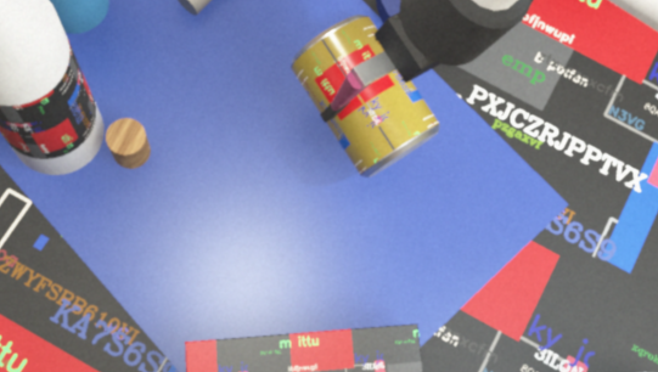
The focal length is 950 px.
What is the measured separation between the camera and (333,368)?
2.332 feet

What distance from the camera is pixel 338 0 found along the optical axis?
2.820 ft

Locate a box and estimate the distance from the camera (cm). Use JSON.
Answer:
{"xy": [302, 361], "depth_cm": 71.1}

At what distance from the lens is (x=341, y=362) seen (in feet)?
2.34

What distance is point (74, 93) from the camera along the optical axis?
69.4 cm

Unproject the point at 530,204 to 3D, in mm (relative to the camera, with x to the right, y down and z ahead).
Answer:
(173, 16, 811)

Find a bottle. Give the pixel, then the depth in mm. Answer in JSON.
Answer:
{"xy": [11, 52], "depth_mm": 602}

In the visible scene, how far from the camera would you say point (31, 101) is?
2.139 ft

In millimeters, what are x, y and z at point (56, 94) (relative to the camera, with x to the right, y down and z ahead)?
(-190, -64, 666)

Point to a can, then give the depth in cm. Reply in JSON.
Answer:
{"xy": [372, 113], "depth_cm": 70.8}

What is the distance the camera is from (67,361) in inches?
29.49

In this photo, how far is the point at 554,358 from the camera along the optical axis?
0.77 m

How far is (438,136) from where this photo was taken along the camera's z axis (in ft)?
2.71
